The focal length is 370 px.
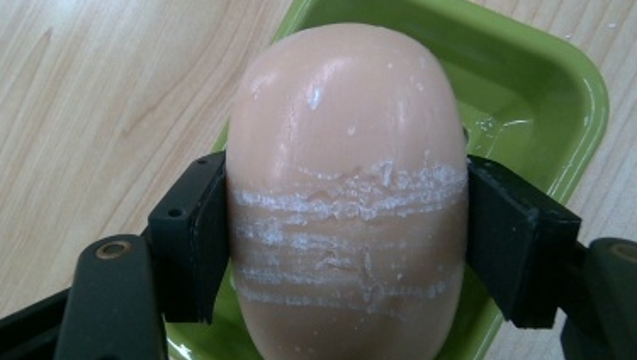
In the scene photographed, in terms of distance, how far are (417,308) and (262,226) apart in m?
0.04

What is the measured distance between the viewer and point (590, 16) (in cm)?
13.0

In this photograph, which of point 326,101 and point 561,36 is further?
point 561,36

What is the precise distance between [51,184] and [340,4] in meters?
0.14

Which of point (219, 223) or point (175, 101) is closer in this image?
point (219, 223)

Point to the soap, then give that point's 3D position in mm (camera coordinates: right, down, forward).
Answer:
(345, 199), at (5, 4, 69)

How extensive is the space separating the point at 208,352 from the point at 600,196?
136 millimetres

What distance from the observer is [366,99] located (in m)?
0.07

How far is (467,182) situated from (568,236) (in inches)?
0.83

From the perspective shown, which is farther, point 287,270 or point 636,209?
point 636,209

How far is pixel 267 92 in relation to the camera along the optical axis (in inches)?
2.89

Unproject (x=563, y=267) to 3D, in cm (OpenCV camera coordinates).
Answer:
(4.5, 1.6, 6.9)

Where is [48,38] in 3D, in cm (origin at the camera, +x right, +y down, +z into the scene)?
(-12.0, -6.3, 15.8)

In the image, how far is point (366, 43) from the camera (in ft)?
0.25

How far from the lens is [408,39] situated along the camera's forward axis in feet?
0.27

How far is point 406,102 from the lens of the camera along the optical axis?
0.07 meters

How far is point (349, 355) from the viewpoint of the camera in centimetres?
7.5

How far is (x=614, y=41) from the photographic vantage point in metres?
0.13
